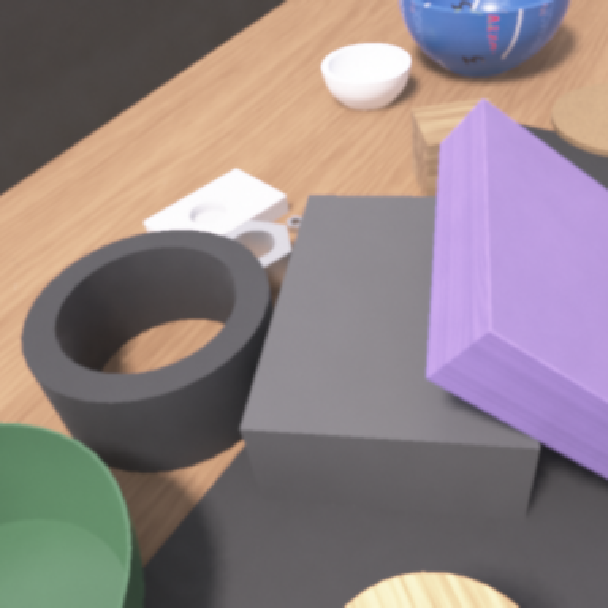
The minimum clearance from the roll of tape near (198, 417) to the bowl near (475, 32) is 9.7 inches.
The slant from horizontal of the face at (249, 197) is 0°.
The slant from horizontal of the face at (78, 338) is 90°.
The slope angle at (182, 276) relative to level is 90°.
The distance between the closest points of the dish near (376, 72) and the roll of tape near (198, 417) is 7.8 inches.
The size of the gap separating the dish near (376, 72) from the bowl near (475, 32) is 0.5 inches.
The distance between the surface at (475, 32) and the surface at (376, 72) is 3.4 inches.
